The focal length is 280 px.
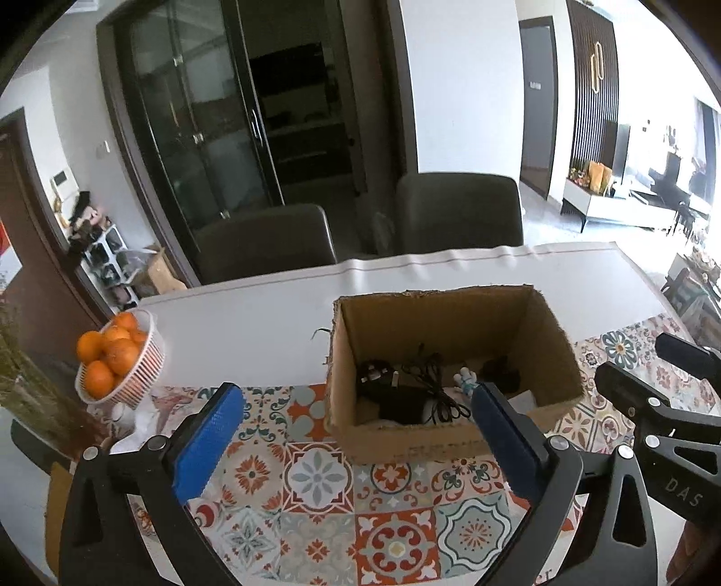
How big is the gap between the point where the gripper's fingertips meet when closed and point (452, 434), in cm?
12.7

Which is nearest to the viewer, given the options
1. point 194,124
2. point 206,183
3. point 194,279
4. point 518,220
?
point 518,220

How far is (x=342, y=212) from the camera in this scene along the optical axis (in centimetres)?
236.6

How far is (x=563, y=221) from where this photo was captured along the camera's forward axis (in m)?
2.002

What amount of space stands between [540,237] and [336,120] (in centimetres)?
235.6

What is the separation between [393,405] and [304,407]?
0.131m

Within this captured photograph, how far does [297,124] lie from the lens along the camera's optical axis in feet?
8.469

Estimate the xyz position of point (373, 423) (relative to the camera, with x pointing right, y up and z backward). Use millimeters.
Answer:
(21, -148, -331)

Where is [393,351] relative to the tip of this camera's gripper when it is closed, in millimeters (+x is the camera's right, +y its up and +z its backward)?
(47, -25, -228)

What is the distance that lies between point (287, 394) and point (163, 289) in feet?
5.137

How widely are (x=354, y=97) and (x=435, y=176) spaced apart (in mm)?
900

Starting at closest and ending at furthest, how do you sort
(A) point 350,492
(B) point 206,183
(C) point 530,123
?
(A) point 350,492 < (B) point 206,183 < (C) point 530,123

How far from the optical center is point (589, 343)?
0.358m

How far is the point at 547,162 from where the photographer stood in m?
2.395

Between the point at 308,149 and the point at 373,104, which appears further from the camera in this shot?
the point at 308,149

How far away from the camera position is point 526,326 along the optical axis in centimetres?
29.6

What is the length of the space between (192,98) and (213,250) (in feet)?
3.542

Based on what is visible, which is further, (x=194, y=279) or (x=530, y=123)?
(x=530, y=123)

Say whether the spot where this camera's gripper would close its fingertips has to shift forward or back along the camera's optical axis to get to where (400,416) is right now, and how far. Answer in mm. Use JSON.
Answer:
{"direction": "forward", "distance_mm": 184}

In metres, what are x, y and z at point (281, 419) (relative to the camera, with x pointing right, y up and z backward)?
(-0.108, -0.161, -0.361)

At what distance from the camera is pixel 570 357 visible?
0.674ft

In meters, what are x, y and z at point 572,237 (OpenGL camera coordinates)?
(1.857, 0.597, -1.809)

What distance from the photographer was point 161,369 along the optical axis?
448mm

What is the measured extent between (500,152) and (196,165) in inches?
64.30

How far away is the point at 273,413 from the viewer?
369 millimetres

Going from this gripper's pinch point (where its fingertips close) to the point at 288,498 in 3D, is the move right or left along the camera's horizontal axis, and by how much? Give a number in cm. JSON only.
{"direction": "left", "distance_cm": 8.5}

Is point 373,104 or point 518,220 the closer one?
point 518,220
